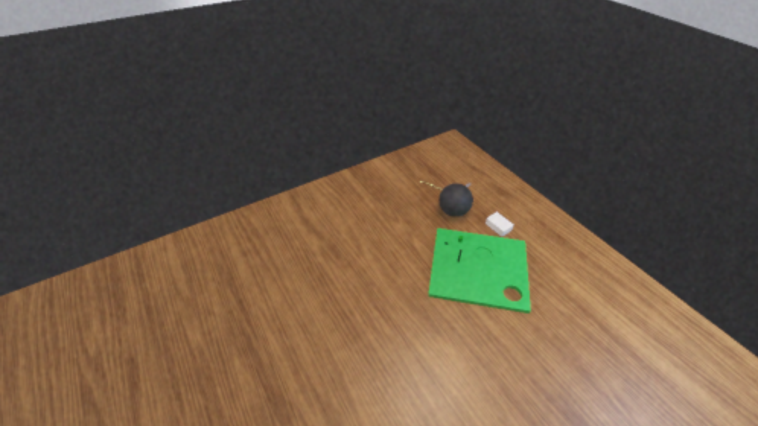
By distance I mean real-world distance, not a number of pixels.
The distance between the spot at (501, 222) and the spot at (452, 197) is 4.3 in.
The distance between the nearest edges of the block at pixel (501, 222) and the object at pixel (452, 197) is 1.4 in.
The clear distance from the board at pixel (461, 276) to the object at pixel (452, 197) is 1.2 in.
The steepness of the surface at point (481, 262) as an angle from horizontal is 5°.
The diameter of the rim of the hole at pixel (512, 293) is 1.2 in.
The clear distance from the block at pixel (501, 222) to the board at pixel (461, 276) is 0.4 in.
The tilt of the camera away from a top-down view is 45°.
